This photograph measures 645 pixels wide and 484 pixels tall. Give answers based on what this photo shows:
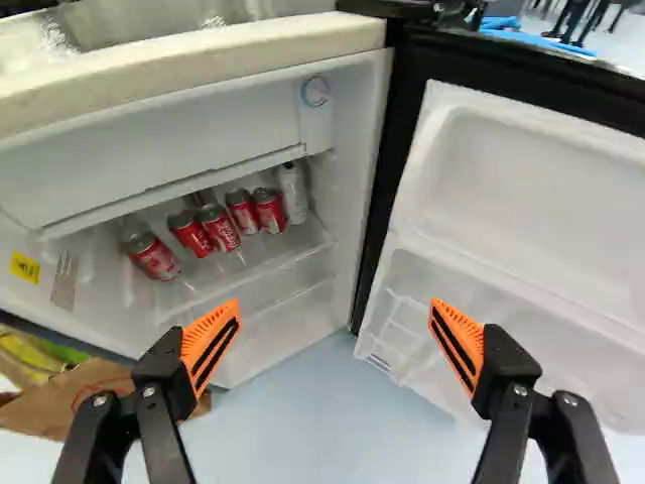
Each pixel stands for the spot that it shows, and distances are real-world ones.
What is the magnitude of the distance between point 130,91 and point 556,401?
29.1 cm

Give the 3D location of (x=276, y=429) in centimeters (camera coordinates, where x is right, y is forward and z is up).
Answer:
(-15.4, 65.9, -48.9)

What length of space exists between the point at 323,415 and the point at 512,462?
0.722 m

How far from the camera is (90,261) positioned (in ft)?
1.146

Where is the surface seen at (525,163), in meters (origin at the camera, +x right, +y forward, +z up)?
(0.164, 0.202, 0.074)

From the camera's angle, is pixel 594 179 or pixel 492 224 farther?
pixel 492 224

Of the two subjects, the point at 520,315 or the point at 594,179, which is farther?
the point at 520,315

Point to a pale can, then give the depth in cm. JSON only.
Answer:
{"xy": [293, 192], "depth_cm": 51.4}

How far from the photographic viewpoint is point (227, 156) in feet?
1.008

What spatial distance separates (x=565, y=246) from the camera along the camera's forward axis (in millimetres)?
224

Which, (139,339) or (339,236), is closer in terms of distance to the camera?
(139,339)

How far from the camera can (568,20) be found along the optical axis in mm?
2495

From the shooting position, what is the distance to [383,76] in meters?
0.232

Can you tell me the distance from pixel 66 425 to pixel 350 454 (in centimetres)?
67.6

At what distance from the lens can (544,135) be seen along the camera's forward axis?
182mm

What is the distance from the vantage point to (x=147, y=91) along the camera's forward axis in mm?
160

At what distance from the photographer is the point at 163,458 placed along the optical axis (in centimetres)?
8.1

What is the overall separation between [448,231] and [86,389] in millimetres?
764
